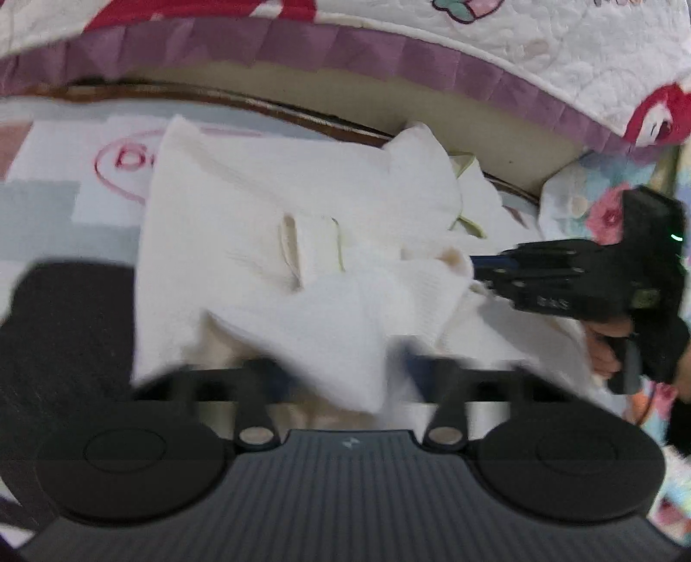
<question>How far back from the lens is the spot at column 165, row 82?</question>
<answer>0.220 m</answer>
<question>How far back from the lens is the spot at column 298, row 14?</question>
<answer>0.198 m</answer>
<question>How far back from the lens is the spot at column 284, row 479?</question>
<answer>0.048 m</answer>
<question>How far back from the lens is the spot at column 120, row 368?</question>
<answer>0.126 m</answer>
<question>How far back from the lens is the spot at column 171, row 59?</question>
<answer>0.200 m</answer>
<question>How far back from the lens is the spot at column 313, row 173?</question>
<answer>0.252 m</answer>
